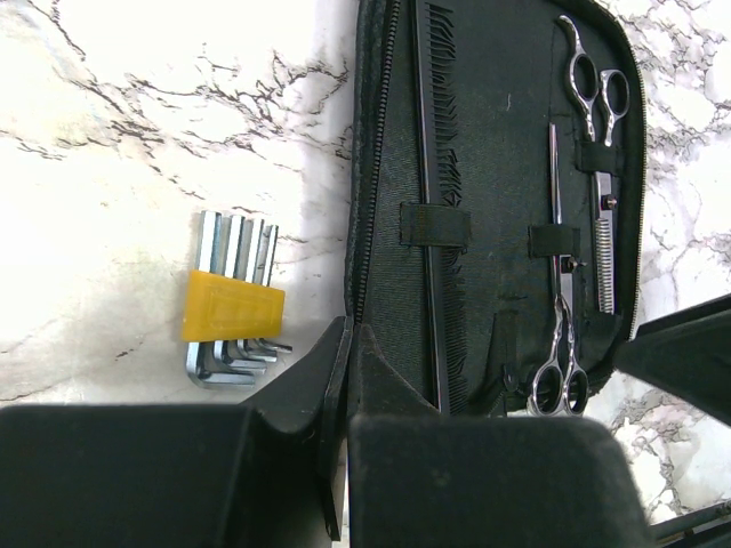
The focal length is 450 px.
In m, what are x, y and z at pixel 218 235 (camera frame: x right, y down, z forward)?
(-0.050, -0.014, 0.148)

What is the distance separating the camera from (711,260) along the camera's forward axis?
330 mm

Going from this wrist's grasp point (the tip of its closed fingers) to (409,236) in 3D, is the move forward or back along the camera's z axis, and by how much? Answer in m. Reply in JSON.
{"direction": "forward", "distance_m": 0.021}

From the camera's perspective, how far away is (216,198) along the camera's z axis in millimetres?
153

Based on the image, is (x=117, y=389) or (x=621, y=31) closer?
(x=117, y=389)

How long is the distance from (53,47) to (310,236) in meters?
0.096

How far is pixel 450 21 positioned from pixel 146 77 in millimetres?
124

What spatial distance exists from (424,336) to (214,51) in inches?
4.98

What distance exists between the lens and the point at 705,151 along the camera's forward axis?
12.64 inches

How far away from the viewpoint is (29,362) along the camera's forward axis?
12.8 cm

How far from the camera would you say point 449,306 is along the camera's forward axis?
0.183 meters

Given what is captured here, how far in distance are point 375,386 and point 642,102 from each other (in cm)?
25.7

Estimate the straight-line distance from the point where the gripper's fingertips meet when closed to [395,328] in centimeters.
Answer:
2.6

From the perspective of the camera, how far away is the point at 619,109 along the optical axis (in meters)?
0.248

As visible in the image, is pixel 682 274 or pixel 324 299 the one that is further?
pixel 682 274

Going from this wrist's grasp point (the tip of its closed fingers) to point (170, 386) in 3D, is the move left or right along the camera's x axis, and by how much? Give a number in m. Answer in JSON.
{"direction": "left", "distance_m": 0.059}

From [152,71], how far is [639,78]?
25.4 centimetres

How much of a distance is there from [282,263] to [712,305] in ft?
0.626

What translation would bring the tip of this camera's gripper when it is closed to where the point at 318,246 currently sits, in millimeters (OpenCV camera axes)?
(-13, -32, 23)

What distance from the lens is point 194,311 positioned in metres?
0.142

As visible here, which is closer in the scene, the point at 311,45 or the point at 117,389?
the point at 117,389

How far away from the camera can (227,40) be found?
153mm

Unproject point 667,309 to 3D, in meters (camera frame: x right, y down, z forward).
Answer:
(0.204, 0.021, 0.301)

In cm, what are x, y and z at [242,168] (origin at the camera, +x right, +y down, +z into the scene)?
(-4.4, -3.9, 15.7)

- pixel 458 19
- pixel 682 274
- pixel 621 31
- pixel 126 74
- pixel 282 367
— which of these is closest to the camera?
pixel 126 74

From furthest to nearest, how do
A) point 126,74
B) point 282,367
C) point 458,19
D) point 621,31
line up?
point 621,31, point 458,19, point 282,367, point 126,74

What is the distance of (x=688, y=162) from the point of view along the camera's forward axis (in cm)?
30.9
